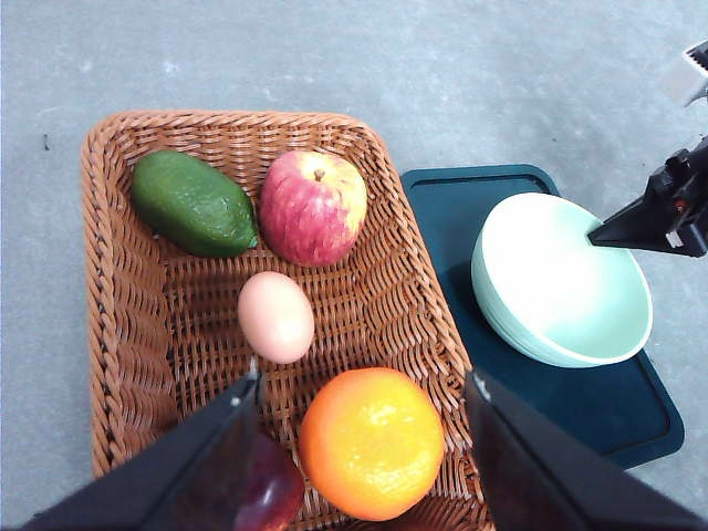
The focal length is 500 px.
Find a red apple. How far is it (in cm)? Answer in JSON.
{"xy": [313, 194], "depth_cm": 30.6}
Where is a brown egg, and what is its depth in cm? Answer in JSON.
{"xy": [277, 320], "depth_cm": 29.4}
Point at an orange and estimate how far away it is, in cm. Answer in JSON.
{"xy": [372, 443], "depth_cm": 25.1}
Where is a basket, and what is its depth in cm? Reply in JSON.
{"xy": [168, 347], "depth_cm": 30.7}
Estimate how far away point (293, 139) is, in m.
0.366
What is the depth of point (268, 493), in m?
0.229
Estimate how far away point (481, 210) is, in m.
0.453
